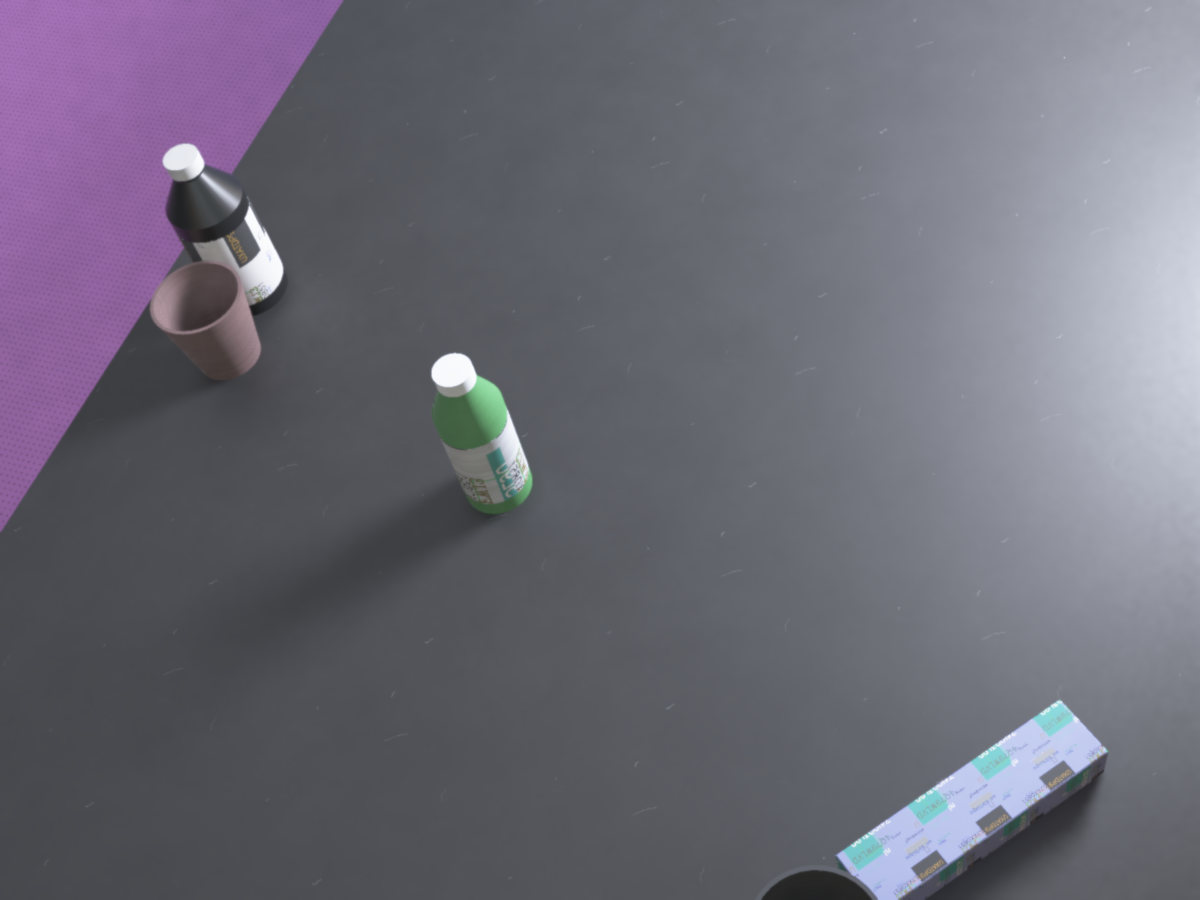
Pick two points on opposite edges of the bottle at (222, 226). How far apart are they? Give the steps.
Actual span ≈ 6.8 cm
Opposite edges: (185, 249), (253, 209)
Span in the image = sqrt((253 - 185)^2 + (249 - 209)^2) = 79 px
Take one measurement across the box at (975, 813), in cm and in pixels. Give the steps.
Actual span ≈ 5.2 cm
Opposite edges: (950, 777), (998, 846)
Span in the image = sqrt((998 - 950)^2 + (846 - 777)^2) = 84 px
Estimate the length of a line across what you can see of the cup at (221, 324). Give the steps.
Actual span ≈ 10.3 cm
Opposite edges: (172, 273), (256, 360)
Span in the image = sqrt((256 - 172)^2 + (360 - 273)^2) = 121 px
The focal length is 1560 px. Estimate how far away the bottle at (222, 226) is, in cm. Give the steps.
Depth = focal length * actual span / span in the image = 1560 * 6.8 / 79 = 134.3 cm
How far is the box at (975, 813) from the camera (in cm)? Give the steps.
Depth = focal length * actual span / span in the image = 1560 * 5.2 / 84 = 96.6 cm
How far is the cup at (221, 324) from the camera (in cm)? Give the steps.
Depth = focal length * actual span / span in the image = 1560 * 10.3 / 121 = 132.8 cm
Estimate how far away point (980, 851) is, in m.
1.01
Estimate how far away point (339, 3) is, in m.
2.67
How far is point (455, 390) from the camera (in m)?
1.13
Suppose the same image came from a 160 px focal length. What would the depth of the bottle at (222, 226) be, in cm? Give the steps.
Depth = focal length * actual span / span in the image = 160 * 6.8 / 79 = 13.8 cm
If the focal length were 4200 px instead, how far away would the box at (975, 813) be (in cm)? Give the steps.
Depth = focal length * actual span / span in the image = 4200 * 5.2 / 84 = 260.0 cm
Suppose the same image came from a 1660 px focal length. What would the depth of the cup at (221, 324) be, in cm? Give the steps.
Depth = focal length * actual span / span in the image = 1660 * 10.3 / 121 = 141.3 cm
